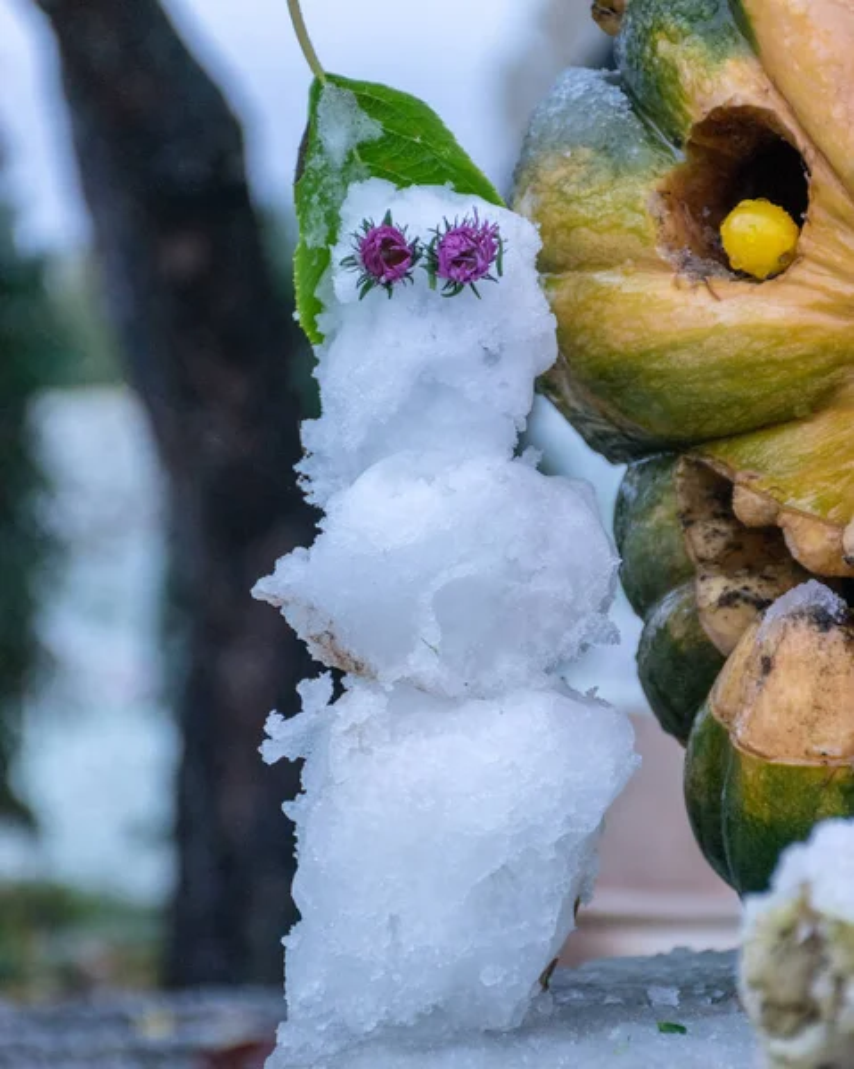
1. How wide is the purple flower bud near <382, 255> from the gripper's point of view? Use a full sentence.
The estimated width of the purple flower bud near <382, 255> is 2.3 cm.
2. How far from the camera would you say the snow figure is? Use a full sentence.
From the viewpoint of this photo, the snow figure is 66.9 cm away.
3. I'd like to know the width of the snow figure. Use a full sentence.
The snow figure measures 10.0 cm across.
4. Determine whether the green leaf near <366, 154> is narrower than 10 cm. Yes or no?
yes
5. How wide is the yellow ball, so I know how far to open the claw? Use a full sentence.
To fit around the yellow ball, the fingers should spread 2.3 cm.
